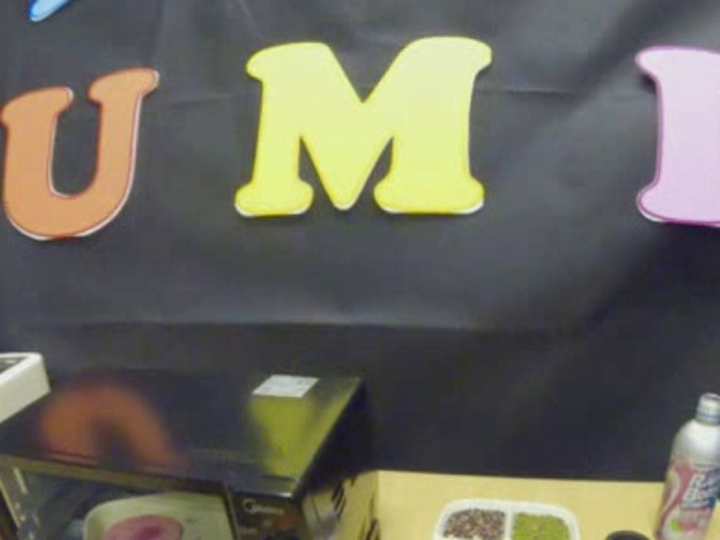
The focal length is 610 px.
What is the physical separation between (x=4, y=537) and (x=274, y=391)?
0.326m

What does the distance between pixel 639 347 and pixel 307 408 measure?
1.602 ft

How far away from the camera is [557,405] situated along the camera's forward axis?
2.570 feet

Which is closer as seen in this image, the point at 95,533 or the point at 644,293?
the point at 95,533

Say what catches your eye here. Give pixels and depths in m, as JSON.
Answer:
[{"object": "oven", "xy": [276, 442], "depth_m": 0.449}, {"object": "can", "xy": [691, 470], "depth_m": 0.508}, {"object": "plate", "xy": [142, 537], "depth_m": 0.515}]

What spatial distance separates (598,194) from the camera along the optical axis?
75.4 cm

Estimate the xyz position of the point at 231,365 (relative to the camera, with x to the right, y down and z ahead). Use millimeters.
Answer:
(-195, 153, 871)

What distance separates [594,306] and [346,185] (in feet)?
1.277

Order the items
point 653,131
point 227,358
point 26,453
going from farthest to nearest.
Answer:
point 227,358
point 653,131
point 26,453

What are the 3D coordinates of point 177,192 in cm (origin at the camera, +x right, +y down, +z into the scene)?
(-26.8, -13.7, 84.2)

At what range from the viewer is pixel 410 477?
746 millimetres

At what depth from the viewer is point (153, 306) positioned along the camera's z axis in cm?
86.9

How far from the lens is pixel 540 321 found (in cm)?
78.1

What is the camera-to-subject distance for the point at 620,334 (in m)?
0.755

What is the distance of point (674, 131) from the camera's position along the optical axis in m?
0.719

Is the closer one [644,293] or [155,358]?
[644,293]

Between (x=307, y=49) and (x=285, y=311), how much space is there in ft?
1.441

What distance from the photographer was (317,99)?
0.833 meters
